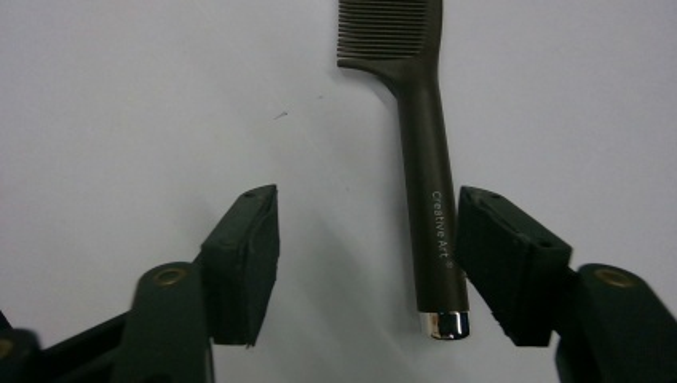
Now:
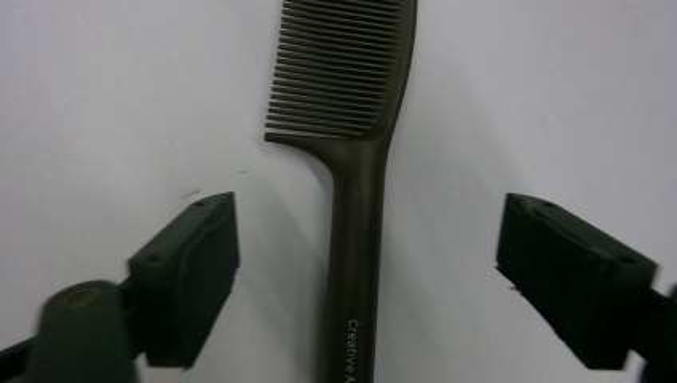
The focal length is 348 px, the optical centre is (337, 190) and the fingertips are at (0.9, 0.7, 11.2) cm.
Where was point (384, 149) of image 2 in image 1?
[436, 67]
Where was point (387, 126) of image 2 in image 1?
[433, 45]
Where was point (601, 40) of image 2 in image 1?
out of view
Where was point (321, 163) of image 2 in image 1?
[384, 86]
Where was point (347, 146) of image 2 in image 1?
[403, 66]
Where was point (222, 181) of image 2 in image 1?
[304, 105]
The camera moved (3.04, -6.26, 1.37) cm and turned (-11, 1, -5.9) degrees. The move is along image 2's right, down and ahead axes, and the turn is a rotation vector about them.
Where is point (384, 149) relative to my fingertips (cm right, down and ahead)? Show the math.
Match in image 1: (436, 67)
Lens distortion: small
Without the rotation = (436, 67) rotated by (11, -1, 5.9) degrees = (455, -2)
Shift in y = -2 - 149 = -151 px
Pixels from centre = -2 - 190 = -192 px
Depth = (focal length × move down - pixels from centre × move ahead) / shift = (348 × (-6.26) - (-192) × 1.37) / (-151) = (-2178.48 - (-263.04)) / (-151) = -1915.44 / (-151) = 12.7 cm
Right of the camera = (x - centre x) × depth / focal length = (384 - 337) × 12.7 / 348 = 1.7 cm
Down from the camera = (y - centre y) × depth / focal length = (149 - 190) × 12.7 / 348 = -1.5 cm
Offset = (right, down, depth) - fingertips = (1.7, -1.5, 12.7) - (0.9, 0.7, 11.2) = (0.8, -2.2, 1.5) cm
Between the fingers? no
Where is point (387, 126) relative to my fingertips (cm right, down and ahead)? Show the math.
Match in image 1: (433, 45)
Lens distortion: small
Without the rotation = (433, 45) rotated by (11, -1, 5.9) degrees = (456, -28)
Shift in y = -28 - 126 = -154 px
Pixels from centre = -28 - 190 = -218 px
Depth = (focal length × move down - pixels from centre × move ahead) / shift = (348 × (-6.26) - (-218) × 1.37) / (-154) = (-2178.48 - (-298.66)) / (-154) = -1879.82 / (-154) = 12.2 cm
Right of the camera = (x - centre x) × depth / focal length = (387 - 337) × 12.2 / 348 = 1.8 cm
Down from the camera = (y - centre y) × depth / focal length = (126 - 190) × 12.2 / 348 = -2.2 cm
Offset = (right, down, depth) - fingertips = (1.8, -2.2, 12.2) - (0.9, 0.7, 11.2) = (0.9, -2.9, 1.0) cm
Between the fingers? no
